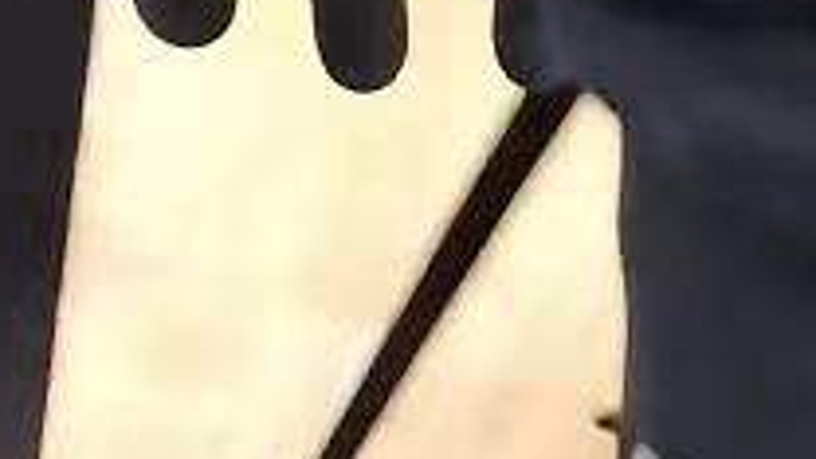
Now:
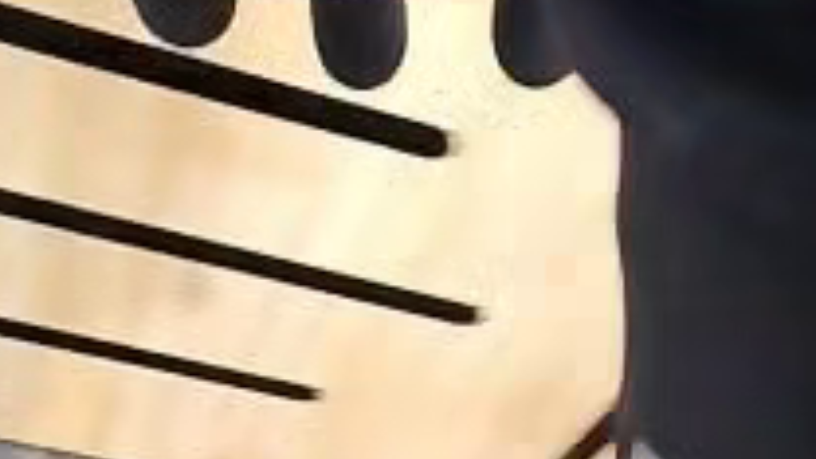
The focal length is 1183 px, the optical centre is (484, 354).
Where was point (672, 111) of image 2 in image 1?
on the gripper
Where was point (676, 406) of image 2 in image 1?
on the gripper
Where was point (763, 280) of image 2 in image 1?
on the gripper
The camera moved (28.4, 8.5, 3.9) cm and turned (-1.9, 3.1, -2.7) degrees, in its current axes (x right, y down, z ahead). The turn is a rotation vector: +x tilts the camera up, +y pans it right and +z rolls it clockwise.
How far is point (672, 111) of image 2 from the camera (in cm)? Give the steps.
Match in image 1: it moves with the camera, so can't triangulate
Depth ≈ 6.1 cm
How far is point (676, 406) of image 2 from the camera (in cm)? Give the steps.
Match in image 1: it moves with the camera, so can't triangulate
Depth ≈ 7.1 cm
